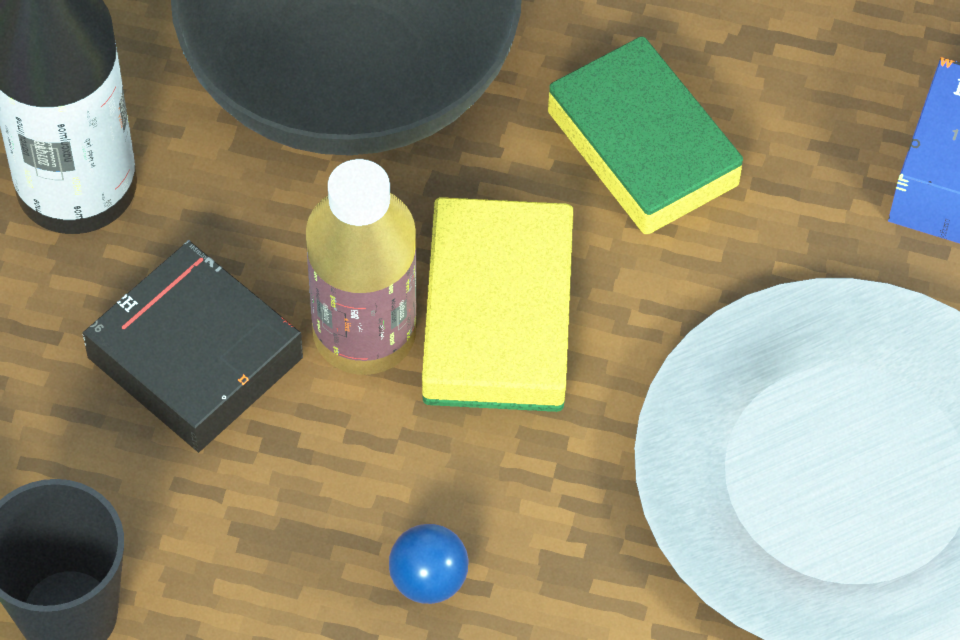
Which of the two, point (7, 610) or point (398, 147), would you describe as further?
point (398, 147)

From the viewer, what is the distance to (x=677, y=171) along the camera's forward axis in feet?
5.132

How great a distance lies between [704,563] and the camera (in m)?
1.462

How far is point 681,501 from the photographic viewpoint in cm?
148.1

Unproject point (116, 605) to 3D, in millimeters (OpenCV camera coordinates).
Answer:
(-178, 140, 1431)

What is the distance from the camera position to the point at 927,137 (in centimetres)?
155.3

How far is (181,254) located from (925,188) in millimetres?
395

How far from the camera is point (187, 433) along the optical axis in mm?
1494

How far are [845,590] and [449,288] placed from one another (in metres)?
0.259

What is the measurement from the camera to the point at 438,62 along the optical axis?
1.622 meters

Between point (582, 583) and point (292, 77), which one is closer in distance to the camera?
point (582, 583)

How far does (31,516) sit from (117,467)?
0.087 meters

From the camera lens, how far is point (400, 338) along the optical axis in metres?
1.512

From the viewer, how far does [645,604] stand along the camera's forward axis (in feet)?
4.805

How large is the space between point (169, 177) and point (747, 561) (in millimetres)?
383

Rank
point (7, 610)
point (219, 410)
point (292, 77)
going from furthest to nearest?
1. point (292, 77)
2. point (219, 410)
3. point (7, 610)

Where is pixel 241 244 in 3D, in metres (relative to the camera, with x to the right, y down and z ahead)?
(-0.128, -0.041, 1.568)
